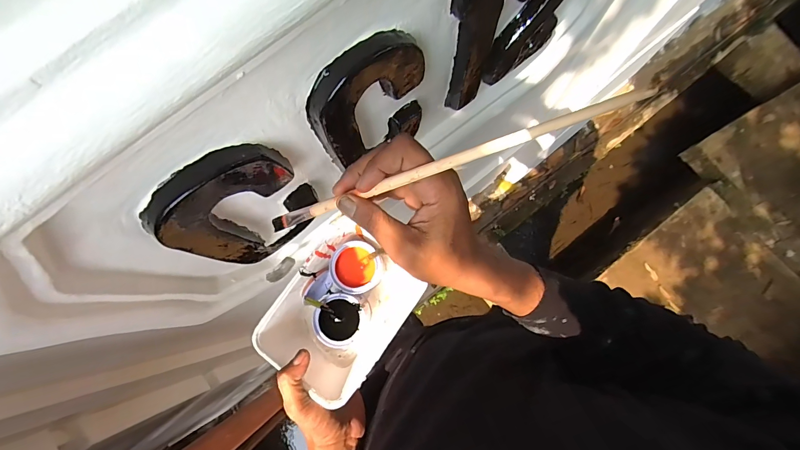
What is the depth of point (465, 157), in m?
0.26
